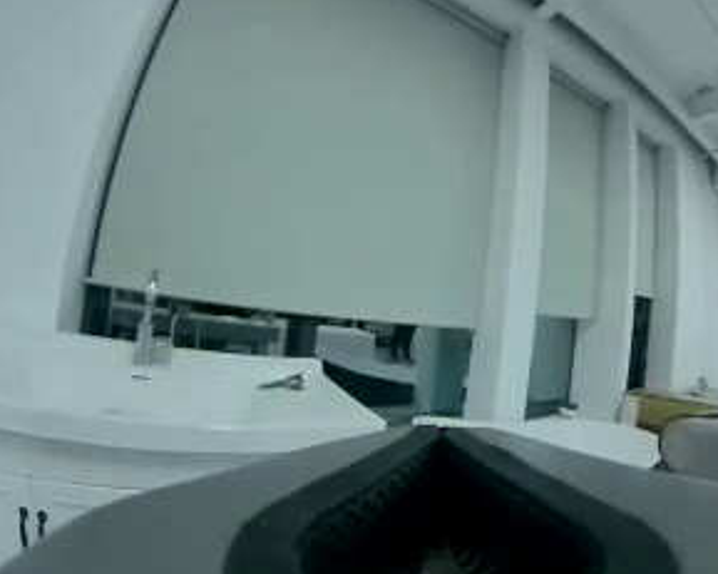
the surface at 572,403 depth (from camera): 2.14 m
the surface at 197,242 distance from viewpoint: 1.20 m
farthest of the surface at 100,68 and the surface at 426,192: The surface at 426,192
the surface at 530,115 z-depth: 1.57 m
